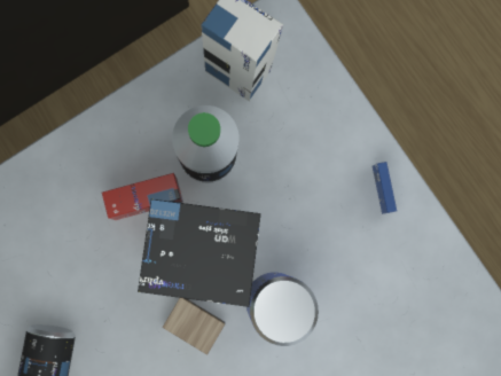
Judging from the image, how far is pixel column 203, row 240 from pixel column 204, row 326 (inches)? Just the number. 9.7
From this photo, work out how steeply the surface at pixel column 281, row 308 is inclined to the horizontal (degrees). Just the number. 0
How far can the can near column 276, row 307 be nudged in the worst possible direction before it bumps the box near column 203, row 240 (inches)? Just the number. 0.3
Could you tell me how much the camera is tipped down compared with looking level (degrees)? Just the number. 84
